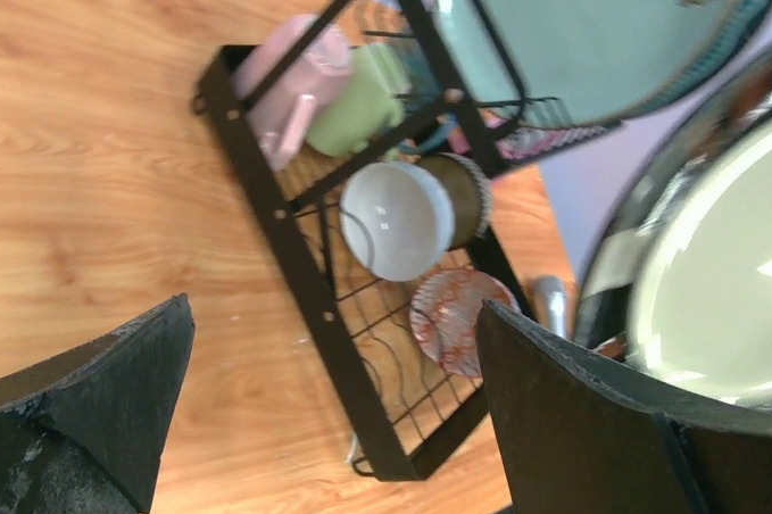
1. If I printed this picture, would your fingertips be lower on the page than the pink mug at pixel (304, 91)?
yes
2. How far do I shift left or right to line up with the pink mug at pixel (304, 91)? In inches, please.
left: 1.1
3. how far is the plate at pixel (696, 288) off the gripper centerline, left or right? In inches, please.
right: 5.7
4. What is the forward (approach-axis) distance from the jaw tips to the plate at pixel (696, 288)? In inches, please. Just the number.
1.3
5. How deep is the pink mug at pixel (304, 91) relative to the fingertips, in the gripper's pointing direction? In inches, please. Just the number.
10.7
